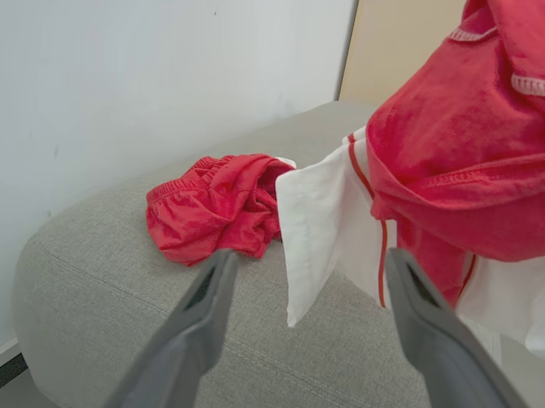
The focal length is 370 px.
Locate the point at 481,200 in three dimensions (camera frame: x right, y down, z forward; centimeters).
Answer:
(9.0, -0.2, 15.1)

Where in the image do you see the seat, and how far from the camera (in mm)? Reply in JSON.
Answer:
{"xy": [271, 380], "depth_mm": 305}

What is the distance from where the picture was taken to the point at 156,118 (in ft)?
2.392

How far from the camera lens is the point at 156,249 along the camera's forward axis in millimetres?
399

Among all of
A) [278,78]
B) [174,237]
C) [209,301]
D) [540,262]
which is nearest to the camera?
[209,301]

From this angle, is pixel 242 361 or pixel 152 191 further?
pixel 152 191

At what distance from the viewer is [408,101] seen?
179 mm

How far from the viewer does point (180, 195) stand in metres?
0.379

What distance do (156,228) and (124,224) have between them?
0.065m

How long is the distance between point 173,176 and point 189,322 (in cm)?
46.7

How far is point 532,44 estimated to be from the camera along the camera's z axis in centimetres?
14.8

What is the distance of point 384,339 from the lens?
31.9cm

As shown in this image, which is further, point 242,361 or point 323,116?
point 323,116

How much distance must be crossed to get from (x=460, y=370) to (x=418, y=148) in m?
0.125

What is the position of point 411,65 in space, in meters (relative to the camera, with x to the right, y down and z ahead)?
(0.500, -0.497, 1.302)

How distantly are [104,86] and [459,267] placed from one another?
599 mm

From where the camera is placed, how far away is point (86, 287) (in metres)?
0.380

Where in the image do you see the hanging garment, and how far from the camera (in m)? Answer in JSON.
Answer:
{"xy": [494, 134], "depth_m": 0.151}

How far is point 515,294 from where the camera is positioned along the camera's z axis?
193 millimetres
